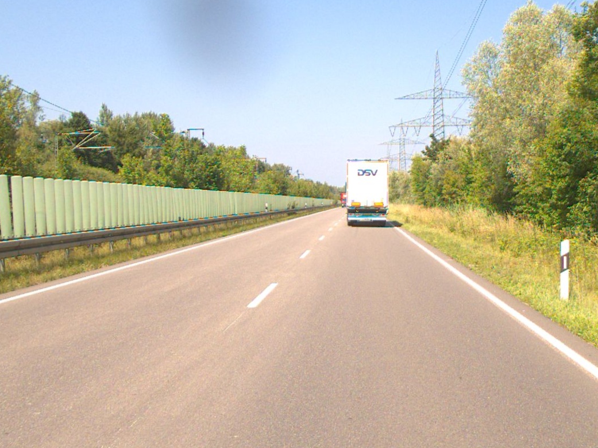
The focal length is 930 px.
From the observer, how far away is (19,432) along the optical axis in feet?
21.2

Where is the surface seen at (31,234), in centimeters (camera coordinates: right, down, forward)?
(-560, 21, 2013)

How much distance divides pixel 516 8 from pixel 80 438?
41335 mm

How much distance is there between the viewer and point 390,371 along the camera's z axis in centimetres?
854

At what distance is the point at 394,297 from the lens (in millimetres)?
15043

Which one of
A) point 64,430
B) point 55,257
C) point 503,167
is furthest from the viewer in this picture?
point 503,167

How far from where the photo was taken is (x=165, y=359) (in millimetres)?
9324

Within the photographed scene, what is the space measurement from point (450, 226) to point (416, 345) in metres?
37.0

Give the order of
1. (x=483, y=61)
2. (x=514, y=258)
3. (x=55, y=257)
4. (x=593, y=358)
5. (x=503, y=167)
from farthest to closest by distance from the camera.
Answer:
(x=503, y=167) → (x=483, y=61) → (x=514, y=258) → (x=55, y=257) → (x=593, y=358)

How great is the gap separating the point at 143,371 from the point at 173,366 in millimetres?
368

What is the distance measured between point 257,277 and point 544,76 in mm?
27997

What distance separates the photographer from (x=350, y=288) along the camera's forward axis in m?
16.8

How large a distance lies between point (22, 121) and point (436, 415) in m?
23.0

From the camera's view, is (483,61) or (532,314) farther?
(483,61)

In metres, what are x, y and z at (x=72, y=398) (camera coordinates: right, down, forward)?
(-1.77, 1.31, 7.51)

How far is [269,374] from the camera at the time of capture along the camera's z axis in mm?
8487

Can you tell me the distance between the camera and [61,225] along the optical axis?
22.1m

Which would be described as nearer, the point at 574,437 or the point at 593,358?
the point at 574,437

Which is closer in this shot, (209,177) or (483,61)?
(483,61)

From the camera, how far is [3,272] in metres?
18.0

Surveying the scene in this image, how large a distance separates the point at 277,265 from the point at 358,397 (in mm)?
15111

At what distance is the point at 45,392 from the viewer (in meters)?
7.76

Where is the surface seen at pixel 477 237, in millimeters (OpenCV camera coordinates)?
(6808, 506, 35106)
